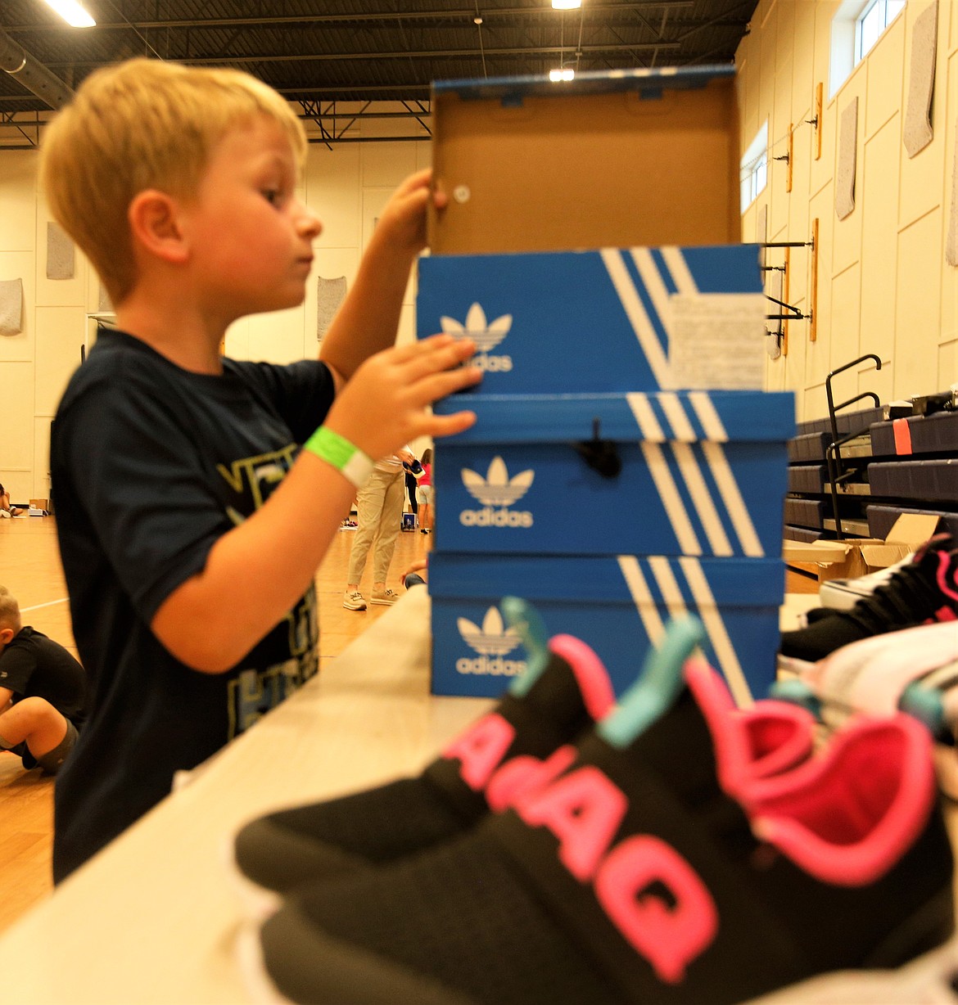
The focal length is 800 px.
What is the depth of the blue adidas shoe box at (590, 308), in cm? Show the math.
Edge pixels: (417, 321), (765, 317)
Real size ~ 29.8 cm
Size in the image = sqrt((765 - 417)**2 + (321 - 317)**2) = 348 px
Distance = focal length * real size / size in the image = 800 * 29.8 / 348 = 68.5 cm
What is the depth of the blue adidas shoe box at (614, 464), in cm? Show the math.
Edge pixels: (434, 473), (785, 473)
Real size ~ 29.6 cm
Size in the image = 785 - 434 = 351 px
Distance = focal length * real size / size in the image = 800 * 29.6 / 351 = 67.5 cm
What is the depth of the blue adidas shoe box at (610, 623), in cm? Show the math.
Edge pixels: (430, 623), (778, 632)
Real size ~ 29.9 cm
Size in the image = sqrt((778 - 430)**2 + (632 - 623)**2) = 348 px
Distance = focal length * real size / size in the image = 800 * 29.9 / 348 = 68.7 cm
